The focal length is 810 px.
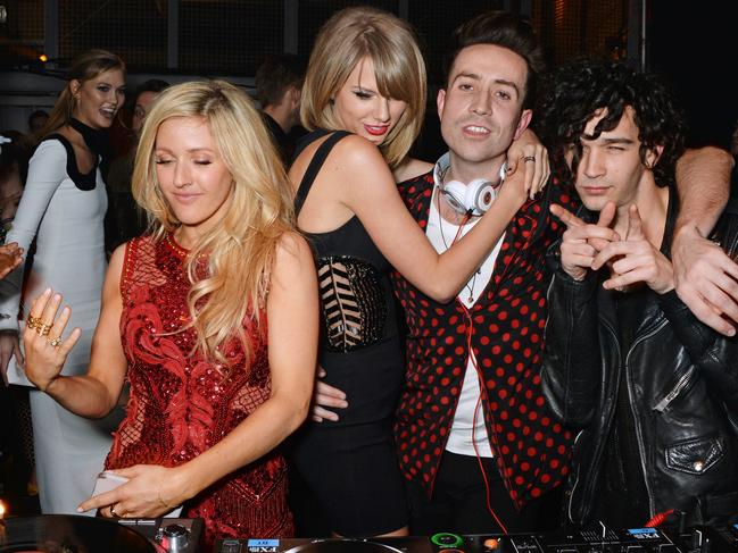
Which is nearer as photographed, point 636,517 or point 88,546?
point 88,546

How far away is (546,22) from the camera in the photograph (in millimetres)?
7805

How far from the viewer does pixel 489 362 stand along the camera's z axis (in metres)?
1.93

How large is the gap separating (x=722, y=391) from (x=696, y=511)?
0.27 m

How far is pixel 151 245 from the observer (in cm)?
180

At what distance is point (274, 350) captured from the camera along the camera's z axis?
5.31 ft

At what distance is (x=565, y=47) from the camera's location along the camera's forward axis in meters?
7.68

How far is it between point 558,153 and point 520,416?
63 centimetres

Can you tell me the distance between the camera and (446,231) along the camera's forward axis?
2.06 meters

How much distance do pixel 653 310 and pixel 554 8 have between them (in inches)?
262

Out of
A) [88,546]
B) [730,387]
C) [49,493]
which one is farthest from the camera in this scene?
[49,493]

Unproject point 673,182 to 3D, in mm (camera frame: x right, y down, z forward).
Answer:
(675, -209, 1795)

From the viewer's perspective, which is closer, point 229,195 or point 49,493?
point 229,195

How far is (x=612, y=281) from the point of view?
1.56 m

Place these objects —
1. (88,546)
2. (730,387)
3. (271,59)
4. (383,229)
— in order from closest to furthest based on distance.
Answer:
(88,546) < (730,387) < (383,229) < (271,59)

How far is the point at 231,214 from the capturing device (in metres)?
1.71

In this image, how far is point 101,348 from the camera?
5.78ft

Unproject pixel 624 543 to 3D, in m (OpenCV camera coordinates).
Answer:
(0.38, 0.39, 1.19)

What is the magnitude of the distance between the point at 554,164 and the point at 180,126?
2.88 feet

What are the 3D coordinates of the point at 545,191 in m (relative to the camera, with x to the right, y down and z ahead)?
(0.44, -0.21, 2.00)

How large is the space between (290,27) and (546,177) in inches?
246

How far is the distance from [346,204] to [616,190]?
61cm

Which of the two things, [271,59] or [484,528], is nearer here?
[484,528]
